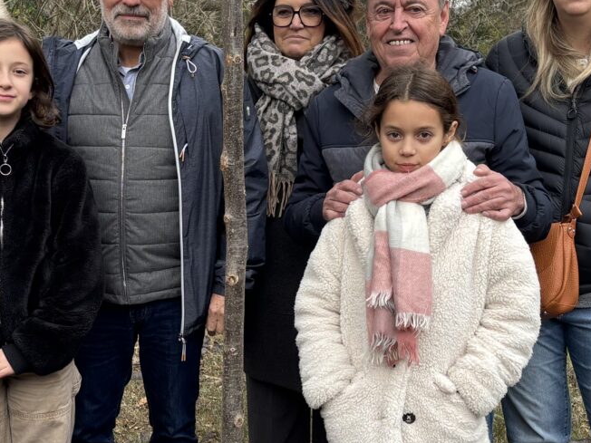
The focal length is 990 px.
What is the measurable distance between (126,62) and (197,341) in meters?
1.03

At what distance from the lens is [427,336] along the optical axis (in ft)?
8.85

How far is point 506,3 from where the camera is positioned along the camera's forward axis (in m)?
15.6

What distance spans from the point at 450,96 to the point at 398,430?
92 centimetres

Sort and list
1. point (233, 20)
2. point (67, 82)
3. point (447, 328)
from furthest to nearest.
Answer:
point (67, 82), point (447, 328), point (233, 20)

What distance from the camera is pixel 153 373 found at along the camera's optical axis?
11.6 feet

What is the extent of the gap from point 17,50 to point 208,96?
73 cm

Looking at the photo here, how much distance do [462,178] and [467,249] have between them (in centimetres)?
20

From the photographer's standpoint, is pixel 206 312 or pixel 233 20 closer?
pixel 233 20

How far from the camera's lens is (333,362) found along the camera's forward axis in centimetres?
275

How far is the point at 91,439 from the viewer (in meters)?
3.48

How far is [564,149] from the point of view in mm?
3087

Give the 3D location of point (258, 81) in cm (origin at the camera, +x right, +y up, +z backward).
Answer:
(-13, 50, -349)

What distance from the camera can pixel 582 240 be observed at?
119 inches

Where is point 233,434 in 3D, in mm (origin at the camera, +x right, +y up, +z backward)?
(-157, -535, -2462)

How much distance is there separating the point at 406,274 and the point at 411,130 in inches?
16.5

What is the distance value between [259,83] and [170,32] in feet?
1.20

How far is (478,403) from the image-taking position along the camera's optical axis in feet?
8.65

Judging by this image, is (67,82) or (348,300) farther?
(67,82)

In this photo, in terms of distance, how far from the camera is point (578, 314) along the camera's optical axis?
10.2 ft

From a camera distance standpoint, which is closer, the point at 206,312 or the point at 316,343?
the point at 316,343

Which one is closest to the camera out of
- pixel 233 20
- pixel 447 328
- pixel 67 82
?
pixel 233 20

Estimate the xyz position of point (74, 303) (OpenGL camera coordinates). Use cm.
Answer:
(-68, -26, -300)
